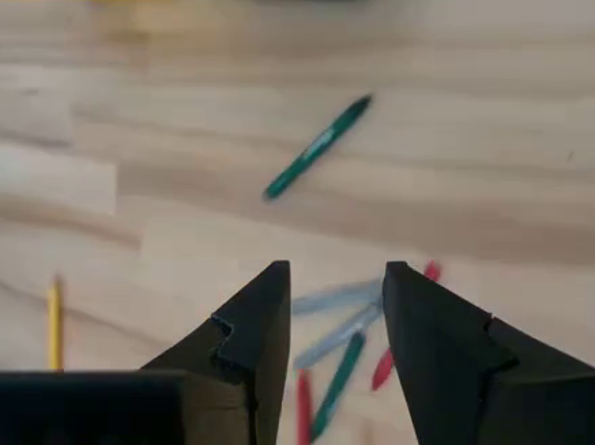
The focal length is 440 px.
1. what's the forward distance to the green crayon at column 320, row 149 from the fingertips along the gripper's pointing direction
~16.0 centimeters
